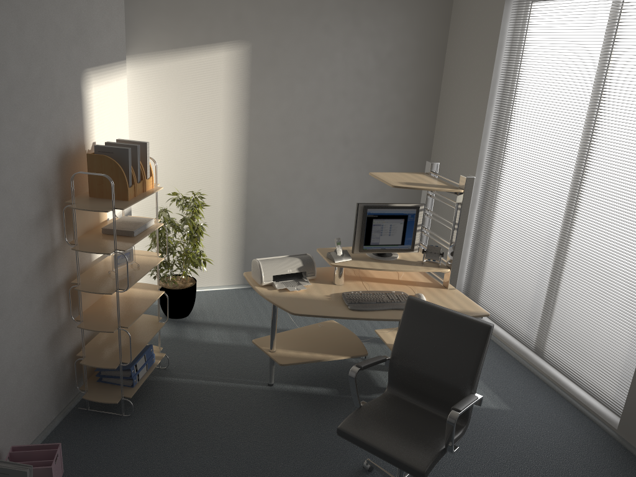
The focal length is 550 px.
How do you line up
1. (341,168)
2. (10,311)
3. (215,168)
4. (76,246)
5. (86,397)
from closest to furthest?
1. (10,311)
2. (76,246)
3. (86,397)
4. (215,168)
5. (341,168)

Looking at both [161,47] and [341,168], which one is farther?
[341,168]

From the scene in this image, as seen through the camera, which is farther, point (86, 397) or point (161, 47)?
point (161, 47)

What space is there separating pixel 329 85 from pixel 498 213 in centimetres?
194

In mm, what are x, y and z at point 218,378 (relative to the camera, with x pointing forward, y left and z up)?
(3994, 723, -1016)

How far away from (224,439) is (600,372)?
2628 millimetres

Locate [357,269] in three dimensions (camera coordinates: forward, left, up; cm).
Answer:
(424, -30, -24)

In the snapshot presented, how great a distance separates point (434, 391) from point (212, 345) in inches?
82.3

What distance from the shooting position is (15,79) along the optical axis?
270cm

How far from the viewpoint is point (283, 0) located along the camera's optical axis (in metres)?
4.77

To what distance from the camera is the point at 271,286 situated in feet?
12.5

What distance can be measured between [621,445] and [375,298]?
6.15 feet

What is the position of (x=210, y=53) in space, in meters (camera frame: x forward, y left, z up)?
(4.71, 0.92, 1.58)

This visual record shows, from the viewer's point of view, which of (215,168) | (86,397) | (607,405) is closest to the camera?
(86,397)

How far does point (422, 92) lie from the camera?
548 centimetres

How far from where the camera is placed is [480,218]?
5.11m

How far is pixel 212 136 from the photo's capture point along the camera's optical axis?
16.2ft

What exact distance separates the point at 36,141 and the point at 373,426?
2295 millimetres

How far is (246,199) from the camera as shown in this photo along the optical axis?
525 centimetres

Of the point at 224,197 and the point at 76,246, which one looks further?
the point at 224,197

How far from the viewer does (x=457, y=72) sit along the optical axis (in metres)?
5.26

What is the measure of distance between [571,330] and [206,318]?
296 cm

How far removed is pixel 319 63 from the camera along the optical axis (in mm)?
5049
